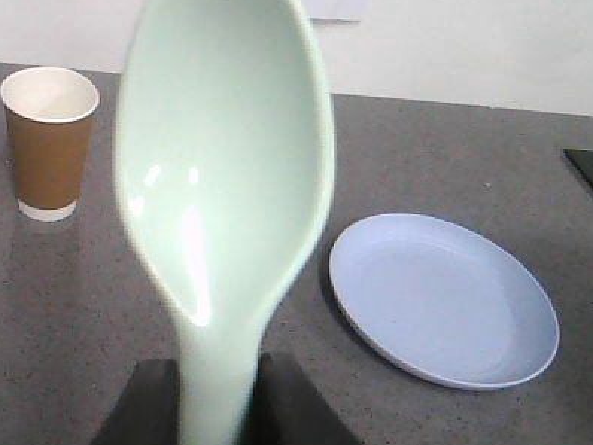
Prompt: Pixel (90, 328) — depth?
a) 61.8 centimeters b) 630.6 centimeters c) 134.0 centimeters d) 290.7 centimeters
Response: a

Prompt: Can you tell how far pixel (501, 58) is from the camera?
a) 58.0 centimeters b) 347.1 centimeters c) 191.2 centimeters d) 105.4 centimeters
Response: d

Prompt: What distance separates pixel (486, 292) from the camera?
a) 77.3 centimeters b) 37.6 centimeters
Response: a

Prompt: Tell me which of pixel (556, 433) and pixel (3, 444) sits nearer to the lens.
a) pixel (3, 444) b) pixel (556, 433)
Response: a

